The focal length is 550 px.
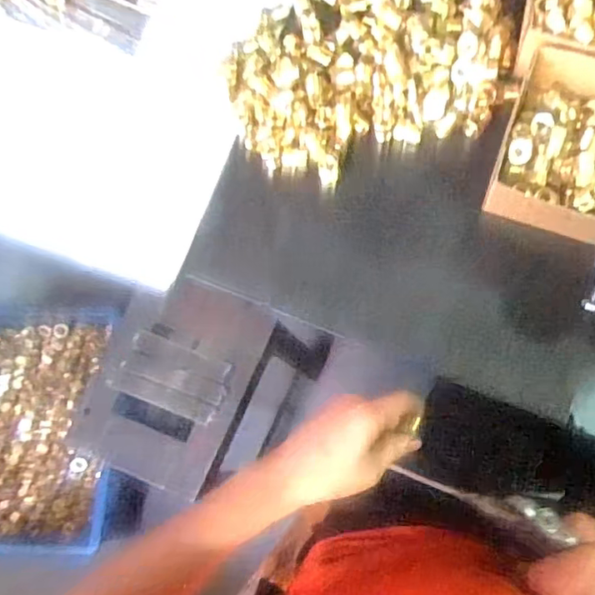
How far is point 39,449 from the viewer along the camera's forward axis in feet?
3.386

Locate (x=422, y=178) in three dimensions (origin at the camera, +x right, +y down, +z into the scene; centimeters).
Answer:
(10.9, -10.0, 47.9)

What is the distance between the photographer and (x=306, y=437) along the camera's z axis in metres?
0.402

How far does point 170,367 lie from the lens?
28.20 inches

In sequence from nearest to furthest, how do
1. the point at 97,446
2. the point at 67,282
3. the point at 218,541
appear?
the point at 218,541
the point at 97,446
the point at 67,282

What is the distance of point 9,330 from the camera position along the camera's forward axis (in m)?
1.138

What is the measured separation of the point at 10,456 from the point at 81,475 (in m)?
0.137

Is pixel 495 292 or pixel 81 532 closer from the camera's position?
pixel 495 292

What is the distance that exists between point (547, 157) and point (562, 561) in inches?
12.04

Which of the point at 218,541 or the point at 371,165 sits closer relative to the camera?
the point at 218,541

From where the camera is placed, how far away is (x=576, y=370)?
0.409 meters

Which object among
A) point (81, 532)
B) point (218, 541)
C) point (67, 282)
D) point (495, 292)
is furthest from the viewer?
point (67, 282)

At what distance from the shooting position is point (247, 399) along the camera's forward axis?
714mm

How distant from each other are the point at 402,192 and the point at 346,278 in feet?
0.290

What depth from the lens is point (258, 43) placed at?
52.3 centimetres

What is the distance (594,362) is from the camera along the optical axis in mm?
405

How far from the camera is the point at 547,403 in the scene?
1.359 ft

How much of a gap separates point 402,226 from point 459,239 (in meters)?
0.050

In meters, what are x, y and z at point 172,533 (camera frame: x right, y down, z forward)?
(-0.087, 0.167, 0.386)

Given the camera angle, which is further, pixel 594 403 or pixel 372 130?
pixel 372 130

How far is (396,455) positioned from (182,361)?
1.234 ft

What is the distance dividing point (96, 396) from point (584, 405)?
57.5 cm

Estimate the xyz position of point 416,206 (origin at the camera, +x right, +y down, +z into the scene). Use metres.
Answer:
(0.104, -0.077, 0.479)
